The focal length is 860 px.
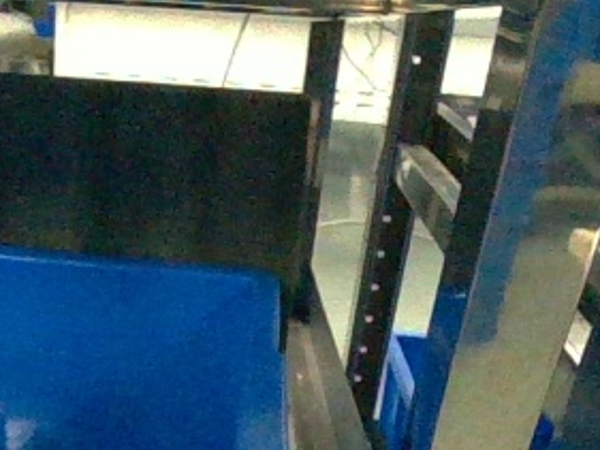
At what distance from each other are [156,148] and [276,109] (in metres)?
0.07

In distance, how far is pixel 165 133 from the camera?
526mm

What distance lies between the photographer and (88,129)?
0.52 m

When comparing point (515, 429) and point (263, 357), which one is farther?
point (263, 357)

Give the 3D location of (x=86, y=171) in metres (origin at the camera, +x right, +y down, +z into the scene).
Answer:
(-0.132, -0.033, 0.531)

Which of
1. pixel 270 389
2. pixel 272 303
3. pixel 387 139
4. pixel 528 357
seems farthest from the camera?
pixel 387 139

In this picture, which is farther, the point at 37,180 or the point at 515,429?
the point at 37,180

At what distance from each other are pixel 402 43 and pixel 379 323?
305 millimetres

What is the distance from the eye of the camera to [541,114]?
0.26 meters

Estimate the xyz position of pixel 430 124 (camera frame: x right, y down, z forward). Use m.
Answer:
(0.132, -0.101, 0.933)

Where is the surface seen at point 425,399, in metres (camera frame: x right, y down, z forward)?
(0.046, 0.064, 0.318)

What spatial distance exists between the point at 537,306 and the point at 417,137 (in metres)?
0.65

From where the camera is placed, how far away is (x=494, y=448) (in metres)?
0.31

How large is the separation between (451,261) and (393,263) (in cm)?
69.3

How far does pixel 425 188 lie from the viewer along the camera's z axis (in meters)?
0.79

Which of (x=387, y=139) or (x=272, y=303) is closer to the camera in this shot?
(x=272, y=303)

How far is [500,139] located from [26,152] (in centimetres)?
34.6

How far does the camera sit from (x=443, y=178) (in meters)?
0.80

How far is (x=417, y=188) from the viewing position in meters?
0.83

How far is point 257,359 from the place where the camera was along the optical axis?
0.43 metres

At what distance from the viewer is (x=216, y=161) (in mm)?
531

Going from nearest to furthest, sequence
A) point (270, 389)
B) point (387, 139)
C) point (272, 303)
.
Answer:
1. point (270, 389)
2. point (272, 303)
3. point (387, 139)

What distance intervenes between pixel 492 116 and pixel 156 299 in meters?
0.31
